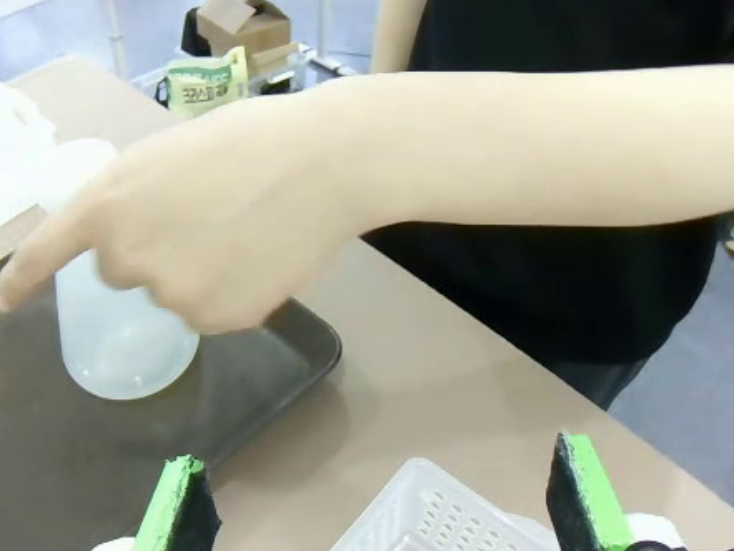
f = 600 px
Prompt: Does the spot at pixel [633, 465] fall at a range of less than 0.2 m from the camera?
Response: no

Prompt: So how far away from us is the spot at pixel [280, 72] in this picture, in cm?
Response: Somewhere near 220 cm.

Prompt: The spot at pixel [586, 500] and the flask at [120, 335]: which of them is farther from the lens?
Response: The flask at [120, 335] is further.

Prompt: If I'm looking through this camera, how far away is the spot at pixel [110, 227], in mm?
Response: Roughly 207 mm.

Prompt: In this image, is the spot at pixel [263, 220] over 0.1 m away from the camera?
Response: yes

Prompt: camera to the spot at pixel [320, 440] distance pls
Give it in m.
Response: 0.39 m or so.

